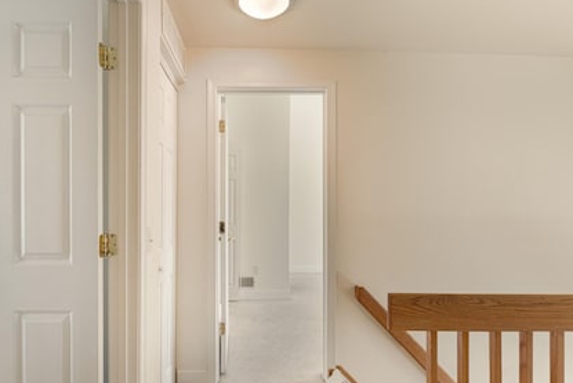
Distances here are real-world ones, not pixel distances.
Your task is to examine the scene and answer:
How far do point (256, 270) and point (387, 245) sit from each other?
2494mm

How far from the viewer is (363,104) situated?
8.49ft

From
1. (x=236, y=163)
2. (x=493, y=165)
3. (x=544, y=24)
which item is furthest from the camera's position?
(x=236, y=163)

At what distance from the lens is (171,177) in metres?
2.35

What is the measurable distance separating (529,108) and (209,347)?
2729 mm

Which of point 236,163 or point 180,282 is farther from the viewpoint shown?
point 236,163

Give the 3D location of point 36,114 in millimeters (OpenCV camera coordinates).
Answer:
(-960, -297, 1438)

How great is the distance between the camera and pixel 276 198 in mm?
4792

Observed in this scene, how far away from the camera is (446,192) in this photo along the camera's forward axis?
2.62m

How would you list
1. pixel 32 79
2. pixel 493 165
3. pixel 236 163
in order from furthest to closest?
pixel 236 163, pixel 493 165, pixel 32 79

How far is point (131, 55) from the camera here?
4.83ft

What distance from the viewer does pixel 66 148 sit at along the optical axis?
56.3 inches

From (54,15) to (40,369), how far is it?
136cm

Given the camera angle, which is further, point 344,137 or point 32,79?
point 344,137

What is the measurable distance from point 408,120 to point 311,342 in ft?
6.71

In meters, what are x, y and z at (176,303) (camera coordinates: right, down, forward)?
(-0.72, 0.73, 2.47)

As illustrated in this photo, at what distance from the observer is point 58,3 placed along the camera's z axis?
144 cm

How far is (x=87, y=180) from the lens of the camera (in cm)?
143

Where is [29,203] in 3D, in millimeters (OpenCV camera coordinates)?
(-982, 48, 1432)

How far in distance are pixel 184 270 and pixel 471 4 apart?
231 cm

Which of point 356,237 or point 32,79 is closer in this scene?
point 32,79

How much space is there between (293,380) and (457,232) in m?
1.51

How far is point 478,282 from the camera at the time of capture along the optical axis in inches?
102
